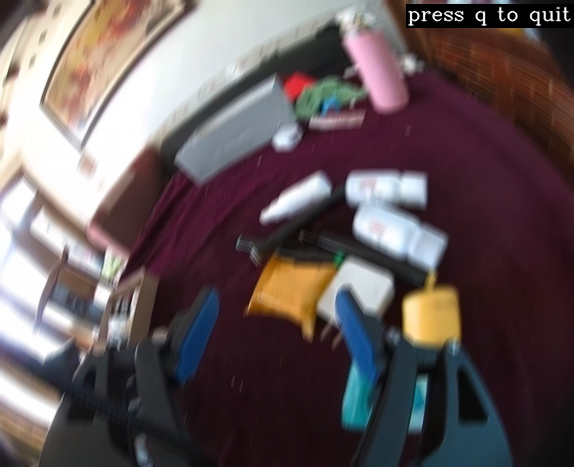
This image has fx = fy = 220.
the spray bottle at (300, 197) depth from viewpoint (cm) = 24.8
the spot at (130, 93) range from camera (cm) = 126.1
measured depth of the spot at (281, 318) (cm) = 19.9
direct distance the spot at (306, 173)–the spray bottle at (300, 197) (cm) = 8.1
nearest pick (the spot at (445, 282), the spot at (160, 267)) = spot at (445, 282)
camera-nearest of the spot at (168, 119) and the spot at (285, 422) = spot at (285, 422)
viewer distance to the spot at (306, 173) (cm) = 31.2
